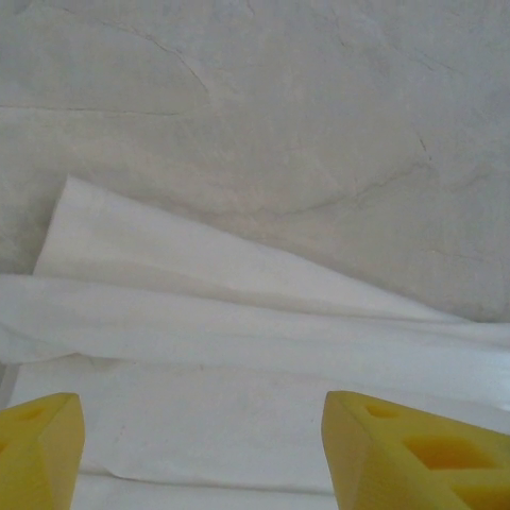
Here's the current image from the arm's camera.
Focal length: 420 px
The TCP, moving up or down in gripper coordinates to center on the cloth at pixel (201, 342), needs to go 3.1 inches down.
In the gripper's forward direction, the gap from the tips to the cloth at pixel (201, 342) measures 5.0 inches.
